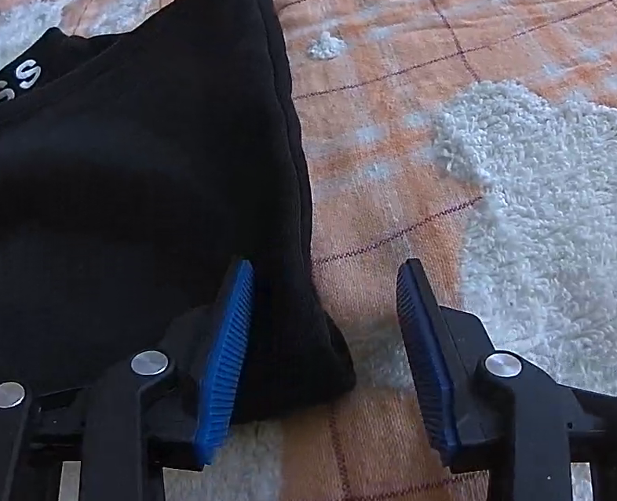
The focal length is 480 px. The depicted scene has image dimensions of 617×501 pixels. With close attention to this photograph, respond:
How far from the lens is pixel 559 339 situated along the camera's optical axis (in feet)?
0.38

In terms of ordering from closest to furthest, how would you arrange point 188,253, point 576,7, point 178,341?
1. point 178,341
2. point 188,253
3. point 576,7

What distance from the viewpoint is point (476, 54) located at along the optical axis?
0.18 m

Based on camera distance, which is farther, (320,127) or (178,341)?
(320,127)

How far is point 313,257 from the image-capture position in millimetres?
153

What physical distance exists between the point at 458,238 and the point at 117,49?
187 millimetres

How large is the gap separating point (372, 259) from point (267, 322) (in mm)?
38

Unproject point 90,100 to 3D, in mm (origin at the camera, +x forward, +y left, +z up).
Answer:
(201, 103, 66)

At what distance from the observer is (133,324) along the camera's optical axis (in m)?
0.14

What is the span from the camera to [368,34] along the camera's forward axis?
0.20 m

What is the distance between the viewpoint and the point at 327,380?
0.12 meters

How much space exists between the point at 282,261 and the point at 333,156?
0.187 ft

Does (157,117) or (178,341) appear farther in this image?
(157,117)

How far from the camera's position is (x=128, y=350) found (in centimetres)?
14.0

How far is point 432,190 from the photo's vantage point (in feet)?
0.50

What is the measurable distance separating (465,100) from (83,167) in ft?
0.48

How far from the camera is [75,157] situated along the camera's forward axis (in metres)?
0.17

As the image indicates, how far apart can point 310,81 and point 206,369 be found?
0.489ft

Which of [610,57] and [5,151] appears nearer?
[610,57]

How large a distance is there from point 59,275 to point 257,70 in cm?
10.6

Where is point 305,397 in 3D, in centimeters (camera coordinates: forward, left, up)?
(12.3, 0.1, -3.9)

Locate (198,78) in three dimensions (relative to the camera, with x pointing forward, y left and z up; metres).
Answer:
(0.181, 0.045, 0.068)

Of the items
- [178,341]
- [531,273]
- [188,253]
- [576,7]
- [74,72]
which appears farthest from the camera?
[74,72]
